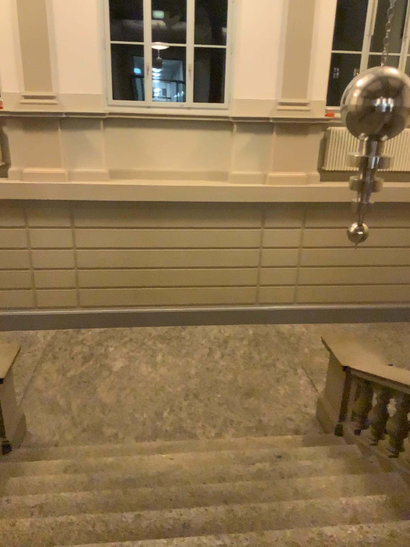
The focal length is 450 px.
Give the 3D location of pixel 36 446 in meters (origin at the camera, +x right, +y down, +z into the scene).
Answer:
(-1.53, 1.64, 4.13)

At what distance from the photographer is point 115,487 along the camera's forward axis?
129 inches

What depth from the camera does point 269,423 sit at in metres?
4.76

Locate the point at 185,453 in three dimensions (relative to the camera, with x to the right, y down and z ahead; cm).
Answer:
(-16, 162, 394)

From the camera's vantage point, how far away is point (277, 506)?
2.90 meters

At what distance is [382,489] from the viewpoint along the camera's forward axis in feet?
10.5

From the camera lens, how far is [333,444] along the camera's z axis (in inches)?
162

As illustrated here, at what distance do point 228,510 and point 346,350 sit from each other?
206 centimetres

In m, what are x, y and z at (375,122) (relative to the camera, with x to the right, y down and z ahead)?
(1.38, -1.17, 3.64)

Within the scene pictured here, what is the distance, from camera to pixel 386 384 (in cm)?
371

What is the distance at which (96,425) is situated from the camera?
470 centimetres

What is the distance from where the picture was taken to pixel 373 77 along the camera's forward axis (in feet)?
11.7

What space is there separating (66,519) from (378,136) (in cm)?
367

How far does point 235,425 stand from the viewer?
4691mm
